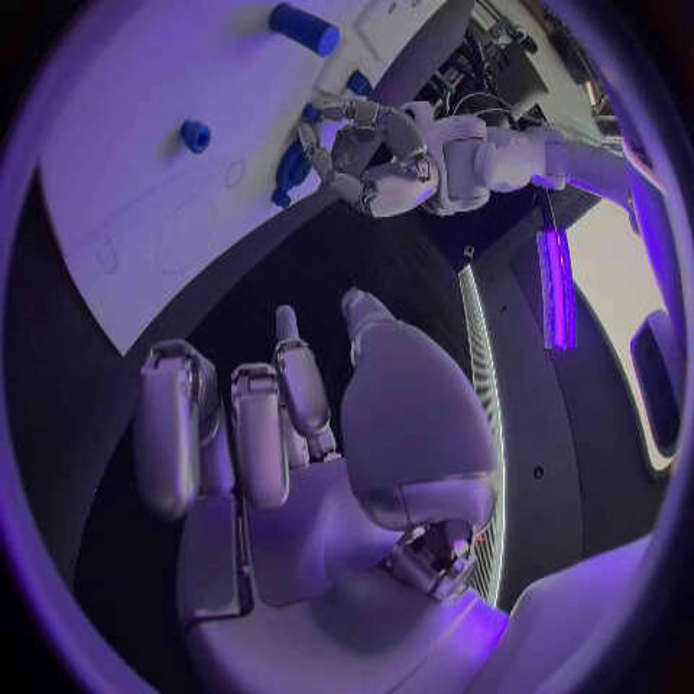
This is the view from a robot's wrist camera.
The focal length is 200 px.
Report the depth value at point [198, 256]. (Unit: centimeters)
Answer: 15.8 cm.
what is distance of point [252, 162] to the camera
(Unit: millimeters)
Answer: 142 mm.
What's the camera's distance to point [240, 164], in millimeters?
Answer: 130 mm.
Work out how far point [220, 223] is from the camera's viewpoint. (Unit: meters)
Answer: 0.160 m.
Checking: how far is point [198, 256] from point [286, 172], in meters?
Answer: 0.126 m.
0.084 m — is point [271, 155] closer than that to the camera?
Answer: No.
